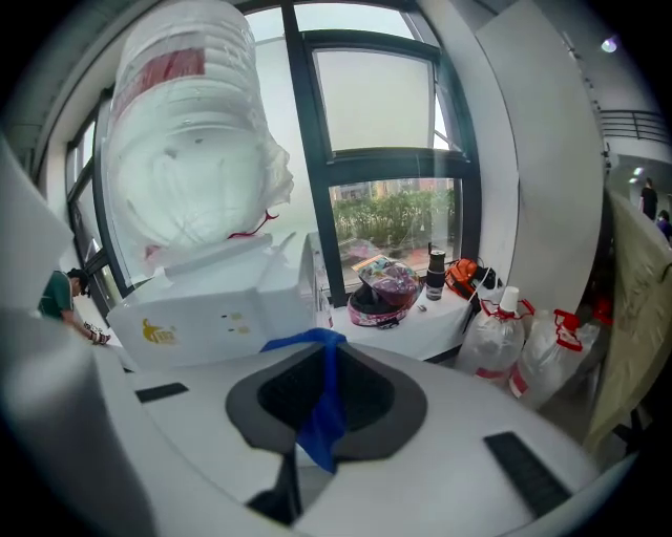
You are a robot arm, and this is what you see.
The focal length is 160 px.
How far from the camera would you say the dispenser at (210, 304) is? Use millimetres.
97
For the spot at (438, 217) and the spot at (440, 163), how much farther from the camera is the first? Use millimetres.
298
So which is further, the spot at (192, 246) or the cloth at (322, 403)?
spot at (192, 246)
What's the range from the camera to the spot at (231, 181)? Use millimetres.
146
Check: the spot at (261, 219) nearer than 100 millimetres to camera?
no
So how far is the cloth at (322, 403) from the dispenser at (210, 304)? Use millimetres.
108
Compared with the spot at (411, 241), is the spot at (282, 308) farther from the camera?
no
